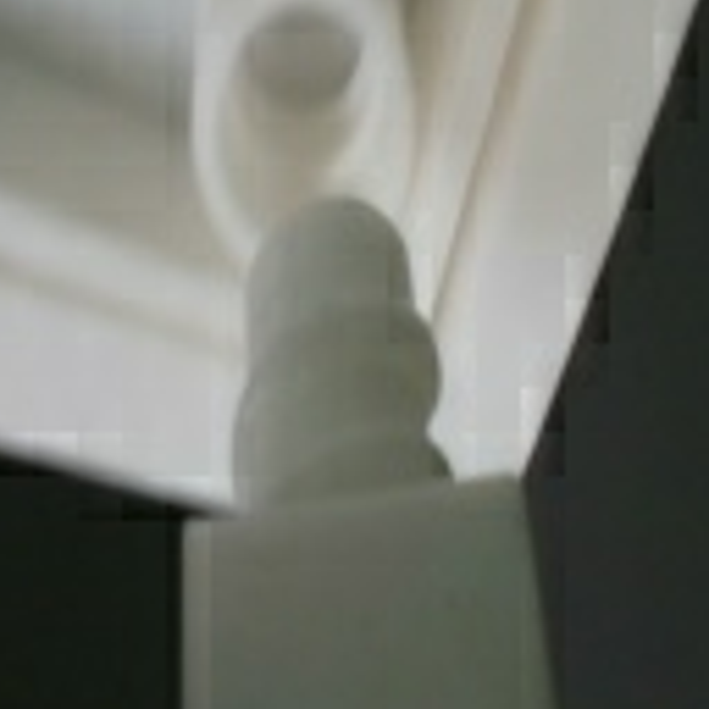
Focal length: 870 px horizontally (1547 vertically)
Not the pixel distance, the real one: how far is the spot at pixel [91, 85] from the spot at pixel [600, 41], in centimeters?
Around 8cm.
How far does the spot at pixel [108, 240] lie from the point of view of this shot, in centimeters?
Its depth is about 13cm.
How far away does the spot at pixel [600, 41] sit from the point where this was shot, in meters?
Approximately 0.13m.
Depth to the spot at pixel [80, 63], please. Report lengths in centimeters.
Maybe 15cm.
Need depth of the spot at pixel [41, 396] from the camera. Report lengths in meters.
Somewhere near 0.14m.
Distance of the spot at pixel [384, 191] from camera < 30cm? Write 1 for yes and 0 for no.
1
